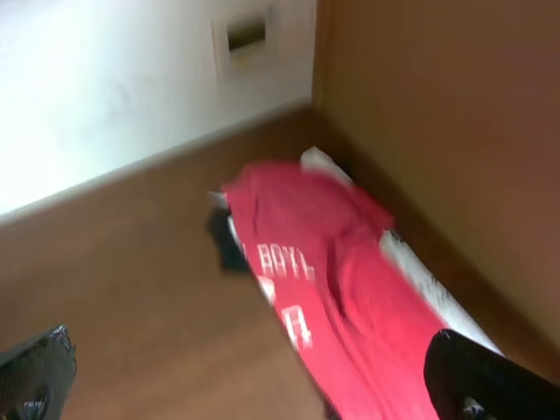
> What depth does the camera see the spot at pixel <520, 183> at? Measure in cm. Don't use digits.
Fifty-seven centimetres
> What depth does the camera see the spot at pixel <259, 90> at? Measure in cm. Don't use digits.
Eighty-five centimetres
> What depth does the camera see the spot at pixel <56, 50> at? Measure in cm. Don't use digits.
Fifty-five centimetres
